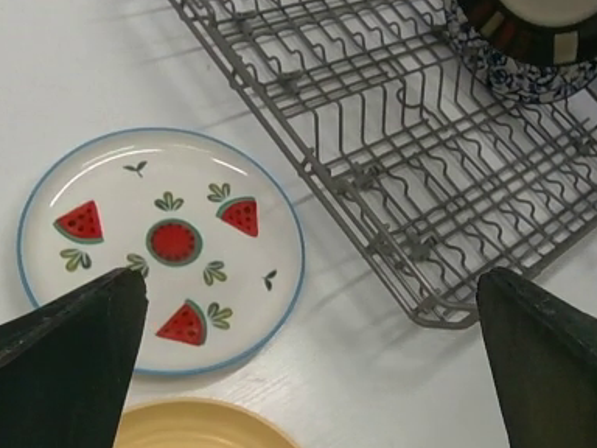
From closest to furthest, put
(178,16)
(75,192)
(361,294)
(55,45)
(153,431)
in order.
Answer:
(153,431) < (75,192) < (361,294) < (55,45) < (178,16)

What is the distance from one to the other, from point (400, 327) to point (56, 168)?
29.3cm

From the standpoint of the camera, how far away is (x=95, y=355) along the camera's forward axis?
12.2 cm

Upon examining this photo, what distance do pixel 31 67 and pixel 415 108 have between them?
365 mm

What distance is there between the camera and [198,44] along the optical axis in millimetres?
589

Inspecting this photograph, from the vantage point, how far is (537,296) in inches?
4.50

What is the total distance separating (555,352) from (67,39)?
542 mm

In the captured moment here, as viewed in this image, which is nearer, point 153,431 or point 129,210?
point 153,431

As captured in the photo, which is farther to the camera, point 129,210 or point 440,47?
point 440,47

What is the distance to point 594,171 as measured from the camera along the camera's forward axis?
2.181 feet

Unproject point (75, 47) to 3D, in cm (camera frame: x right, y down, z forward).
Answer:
(-19.6, -15.6, 54.3)

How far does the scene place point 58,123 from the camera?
1.632 ft

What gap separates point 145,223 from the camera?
471 mm

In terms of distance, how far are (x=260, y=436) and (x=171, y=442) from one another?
0.06 meters

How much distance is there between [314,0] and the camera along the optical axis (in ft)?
2.19

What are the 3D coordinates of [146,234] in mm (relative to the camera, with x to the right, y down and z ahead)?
(-114, 7, 467)

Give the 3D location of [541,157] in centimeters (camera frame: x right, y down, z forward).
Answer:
(26.7, -7.2, 65.0)

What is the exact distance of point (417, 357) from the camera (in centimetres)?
48.8

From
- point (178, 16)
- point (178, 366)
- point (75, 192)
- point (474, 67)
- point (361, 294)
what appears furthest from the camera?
point (474, 67)

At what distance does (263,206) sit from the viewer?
0.51 metres

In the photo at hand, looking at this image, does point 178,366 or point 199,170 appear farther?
point 199,170

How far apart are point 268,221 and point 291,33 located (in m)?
0.24

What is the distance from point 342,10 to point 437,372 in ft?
1.35
